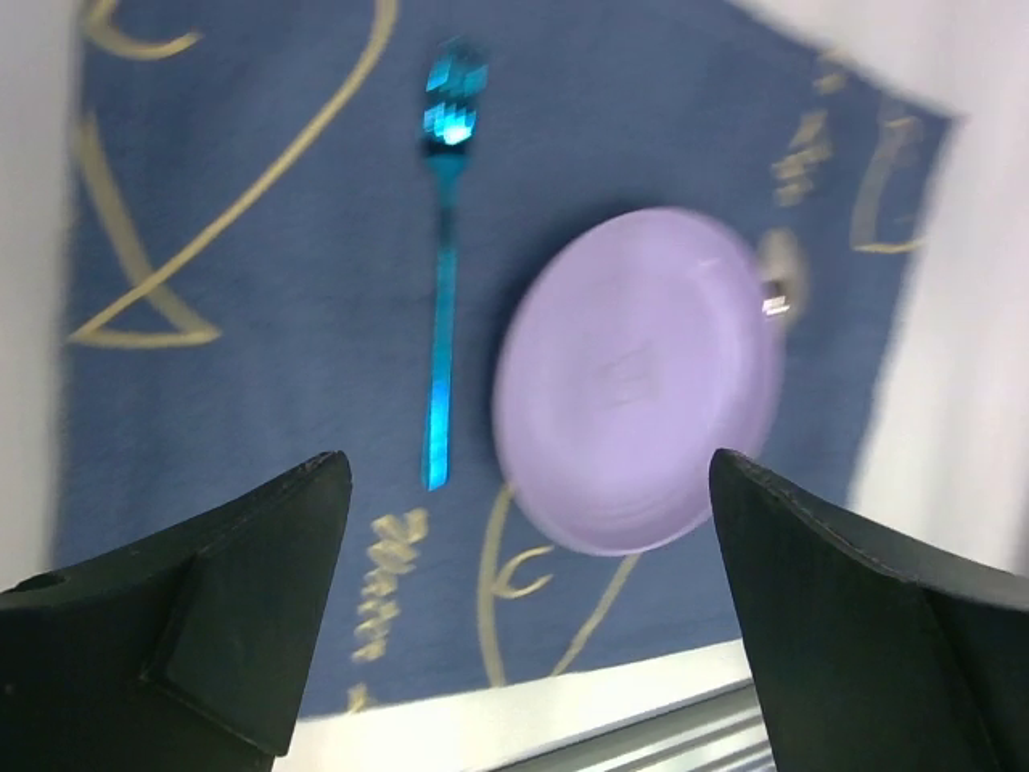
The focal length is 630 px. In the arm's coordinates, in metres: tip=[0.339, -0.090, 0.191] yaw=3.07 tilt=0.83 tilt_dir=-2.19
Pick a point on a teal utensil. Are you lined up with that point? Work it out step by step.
Teal utensil: at (455, 84)
Spot straight below the gripper: (353, 369)
Error right in the image ≈ 0.054 m
Error up in the image ≈ 0.131 m
Image right, in the arm's axes = (cos(yaw), sin(yaw)) = (cos(3.07), sin(3.07)) = (-0.997, 0.072)
Image up, in the arm's axes = (-sin(yaw), cos(yaw)) = (-0.072, -0.997)
Move = error right × image right + error up × image up = 0.054 × (-0.997, 0.072) + 0.131 × (-0.072, -0.997) = (-0.063, -0.127) m
New position = tip + move = (0.339, -0.090) + (-0.063, -0.127) = (0.276, -0.217) m
Length of the move = √((-0.063)² + (-0.127)²) = 0.142 m
Lined up (within 0.02 m)? 0.142 ≥ 0.02, so no
